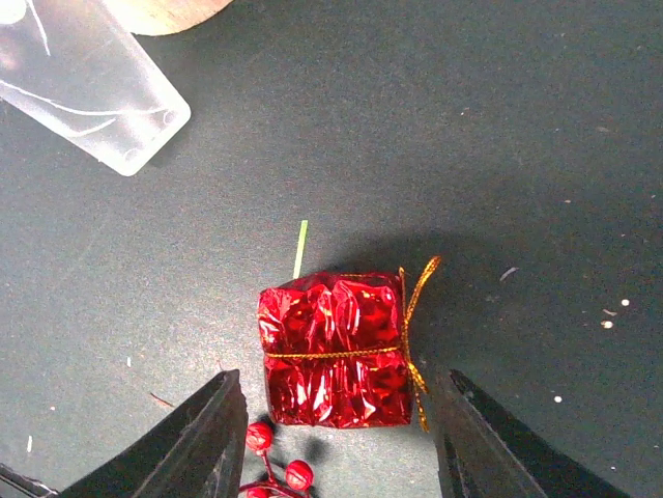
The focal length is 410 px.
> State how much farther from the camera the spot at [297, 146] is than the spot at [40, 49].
1.6 inches
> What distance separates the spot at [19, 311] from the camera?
6.5 inches
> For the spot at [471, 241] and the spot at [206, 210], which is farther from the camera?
the spot at [206, 210]
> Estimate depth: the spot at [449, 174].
4.6 inches
